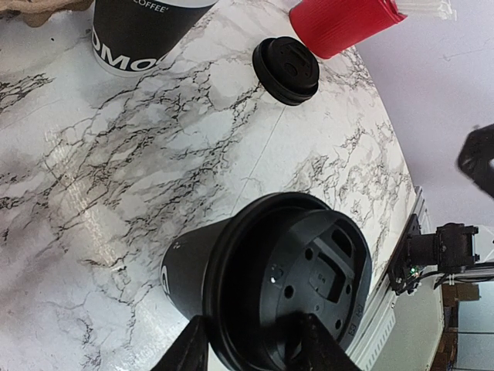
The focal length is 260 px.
Which way must the camera pan, left or right, for the red cup to leave the frame without ever passing the middle?
=> left
Which direction of camera yaw, left or right, would bring the red cup closer to the middle of the image?
=> right
